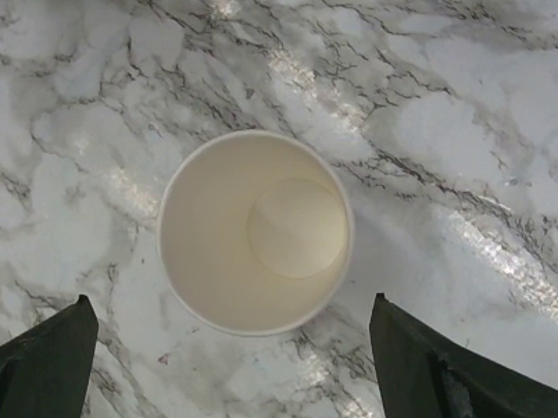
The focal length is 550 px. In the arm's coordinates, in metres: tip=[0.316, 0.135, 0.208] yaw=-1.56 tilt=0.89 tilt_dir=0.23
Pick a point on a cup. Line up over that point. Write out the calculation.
Cup: at (254, 217)
Spot straight below the gripper: (322, 272)
Gap right in the picture ≈ -0.044 m
Gap up in the picture ≈ 0.034 m
Picture right, in the arm's axes = (cos(yaw), sin(yaw)) = (cos(-1.56), sin(-1.56)) = (0.011, -1.000)
Picture up, in the arm's axes = (-sin(yaw), cos(yaw)) = (1.000, 0.011)
Move = gap right · picture right + gap up · picture up = -0.044 · (0.011, -1.000) + 0.034 · (1.000, 0.011) = (0.034, 0.044) m
New position = tip + move = (0.316, 0.135) + (0.034, 0.044) = (0.350, 0.179) m
Length of the move = √(0.034² + 0.044²) = 0.056 m
Already lined up (within 0.02 m)? 0.056 ≥ 0.02, so no
